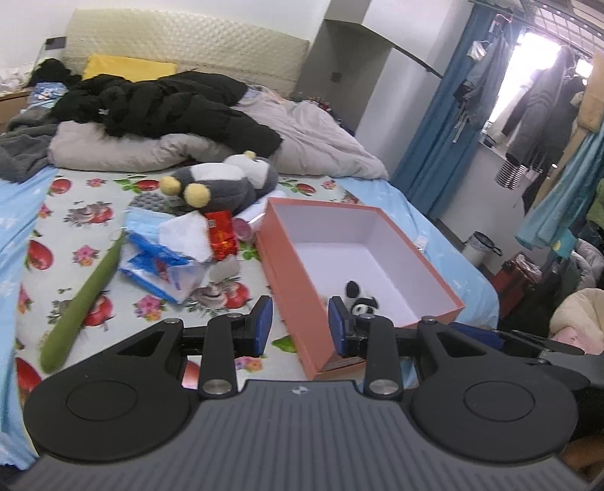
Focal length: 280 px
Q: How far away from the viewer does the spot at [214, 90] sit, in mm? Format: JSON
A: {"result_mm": 905}
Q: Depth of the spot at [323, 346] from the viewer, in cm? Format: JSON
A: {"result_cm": 36.5}
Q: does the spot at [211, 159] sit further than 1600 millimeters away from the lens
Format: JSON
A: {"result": false}
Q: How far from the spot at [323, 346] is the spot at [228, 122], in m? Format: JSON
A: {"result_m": 0.657}
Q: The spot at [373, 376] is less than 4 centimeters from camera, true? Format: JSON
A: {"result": false}
